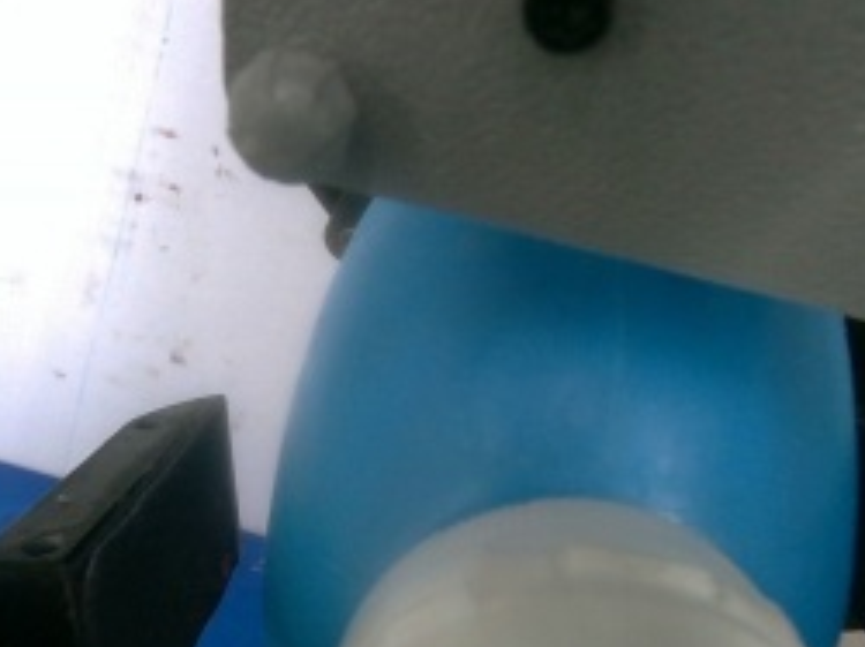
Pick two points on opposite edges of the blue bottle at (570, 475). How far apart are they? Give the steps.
Real span ≈ 6.4 cm
Edges: (278, 475), (852, 475)
Apparent span = 852 - 278 = 574 px
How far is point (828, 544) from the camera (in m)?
0.08
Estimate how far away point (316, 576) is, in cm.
7.9
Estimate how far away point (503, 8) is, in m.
0.05
